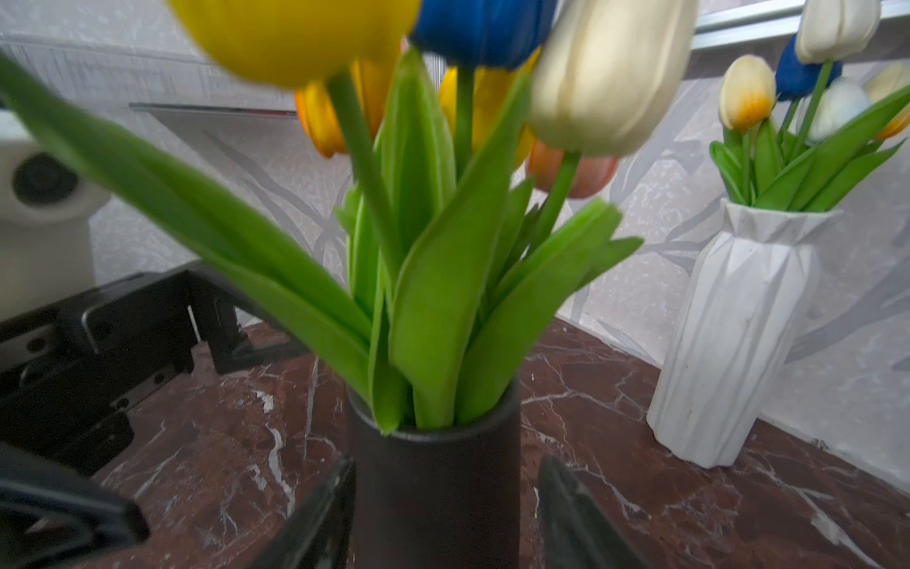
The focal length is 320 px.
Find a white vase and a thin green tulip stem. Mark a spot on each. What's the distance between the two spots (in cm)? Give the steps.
White vase: at (753, 281), depth ≈ 25.5 cm
Thin green tulip stem: at (816, 101), depth ≈ 21.8 cm
Offset across the image ≈ 11.4 cm
Depth offset = 25.5 - 21.8 = 3.7 cm
Straight-line distance = sqrt(offset across the image^2 + depth offset^2) = sqrt(11.4^2 + 3.7^2) = 12.0 cm
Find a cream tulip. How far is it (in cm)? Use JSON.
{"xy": [614, 58], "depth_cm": 6.6}
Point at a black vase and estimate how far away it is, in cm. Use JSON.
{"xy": [437, 516], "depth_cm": 11.0}
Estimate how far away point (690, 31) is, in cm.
6.6
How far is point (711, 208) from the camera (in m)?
0.409
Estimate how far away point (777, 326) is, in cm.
25.8
